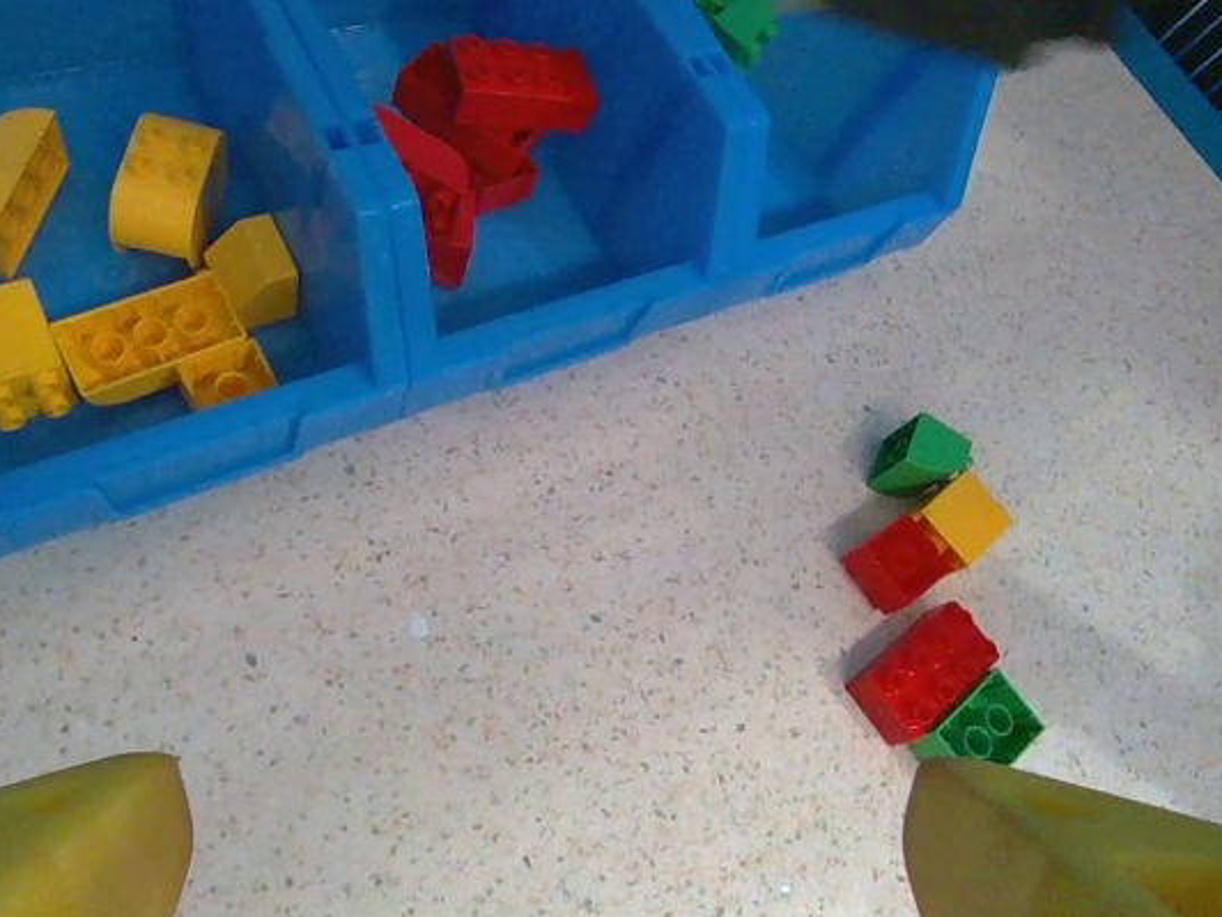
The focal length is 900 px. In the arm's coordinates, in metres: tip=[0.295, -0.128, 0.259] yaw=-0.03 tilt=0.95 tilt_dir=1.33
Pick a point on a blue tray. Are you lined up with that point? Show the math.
Blue tray: pixel (554, 341)
Where the gripper would land if lowered vertically: (343, 874)
Error right in the image ≈ 0.060 m
Error up in the image ≈ 0.197 m
Image right, in the arm's axes = (cos(yaw), sin(yaw)) = (cos(-0.03), sin(-0.03)) = (1.000, -0.030)
Image up, in the arm's axes = (-sin(yaw), cos(yaw)) = (0.030, 1.000)
Move = error right * image right + error up * image up = 0.060 * (1.000, -0.030) + 0.197 * (0.030, 1.000) = (0.066, 0.195) m
New position = tip + move = (0.295, -0.128) + (0.066, 0.195) = (0.361, 0.067) m
Length of the move = sqrt(0.066^2 + 0.195^2) = 0.206 m
Lined up (within 0.02 m)? 0.206 >= 0.02, so no
